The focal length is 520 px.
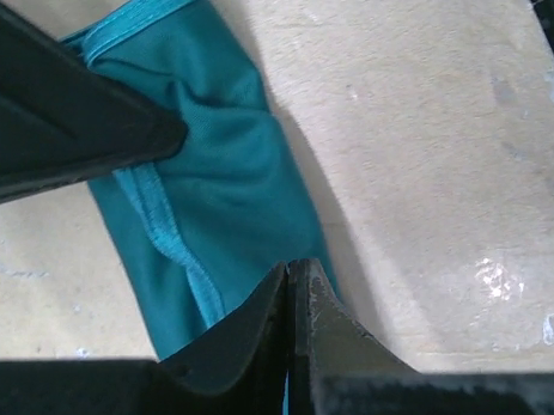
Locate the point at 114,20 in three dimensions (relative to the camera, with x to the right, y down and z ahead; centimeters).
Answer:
(-4.9, -5.7, 15.9)

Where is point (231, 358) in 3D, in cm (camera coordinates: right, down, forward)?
(-0.7, 2.4, 8.5)

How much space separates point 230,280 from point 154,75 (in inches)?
2.91

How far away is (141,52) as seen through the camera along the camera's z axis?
0.544 ft

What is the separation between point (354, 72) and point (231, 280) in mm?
84

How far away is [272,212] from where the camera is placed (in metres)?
0.182

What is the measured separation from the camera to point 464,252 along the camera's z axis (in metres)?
0.178

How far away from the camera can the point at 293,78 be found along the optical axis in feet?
0.590

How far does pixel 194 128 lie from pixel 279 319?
96 millimetres

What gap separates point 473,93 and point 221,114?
85 mm

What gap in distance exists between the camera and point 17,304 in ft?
0.800

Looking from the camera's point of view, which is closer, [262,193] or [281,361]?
[281,361]

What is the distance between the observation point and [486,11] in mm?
156

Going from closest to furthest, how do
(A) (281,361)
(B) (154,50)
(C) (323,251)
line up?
(A) (281,361) → (B) (154,50) → (C) (323,251)

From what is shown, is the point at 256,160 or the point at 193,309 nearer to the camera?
the point at 256,160

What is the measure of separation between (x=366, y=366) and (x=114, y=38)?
0.128 meters

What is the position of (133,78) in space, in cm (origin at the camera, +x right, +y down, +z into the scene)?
(-4.7, -4.3, 17.3)

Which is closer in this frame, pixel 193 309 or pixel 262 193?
pixel 262 193

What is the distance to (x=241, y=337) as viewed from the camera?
0.094 metres

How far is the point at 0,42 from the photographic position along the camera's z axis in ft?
0.517

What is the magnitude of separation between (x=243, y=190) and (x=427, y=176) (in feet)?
0.211

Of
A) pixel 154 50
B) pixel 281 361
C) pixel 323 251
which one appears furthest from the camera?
pixel 323 251

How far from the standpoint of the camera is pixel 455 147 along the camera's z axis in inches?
6.67
